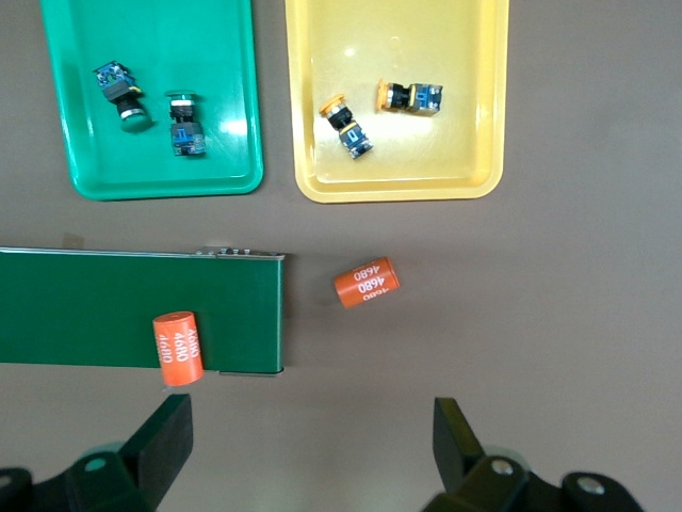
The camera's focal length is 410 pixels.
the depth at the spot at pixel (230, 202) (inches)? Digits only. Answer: 22.0
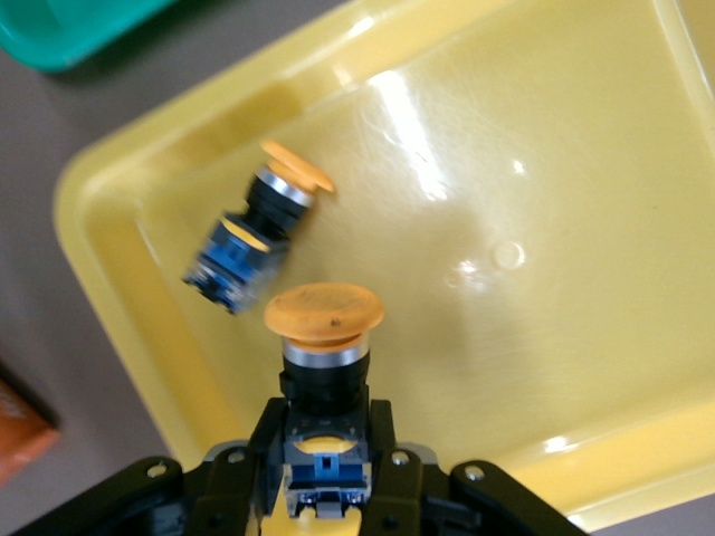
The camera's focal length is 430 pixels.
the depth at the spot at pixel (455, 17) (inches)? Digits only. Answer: 7.7
